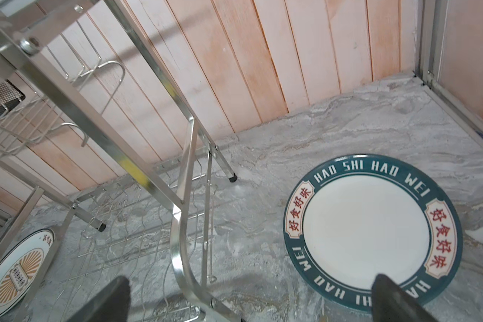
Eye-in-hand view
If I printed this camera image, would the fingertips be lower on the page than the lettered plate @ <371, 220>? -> Yes.
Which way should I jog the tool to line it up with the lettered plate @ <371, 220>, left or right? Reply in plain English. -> With respect to the fingers, the lettered plate @ <371, 220> is located on the right.
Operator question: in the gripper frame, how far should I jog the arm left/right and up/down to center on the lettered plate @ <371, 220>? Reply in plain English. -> The in-plane displacement from the gripper axis to the lettered plate @ <371, 220> amounts to 16.3 cm right and 13.8 cm down.
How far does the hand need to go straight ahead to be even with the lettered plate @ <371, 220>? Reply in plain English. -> The along-axis distance from the fingertips to the lettered plate @ <371, 220> works out to 18.6 cm.
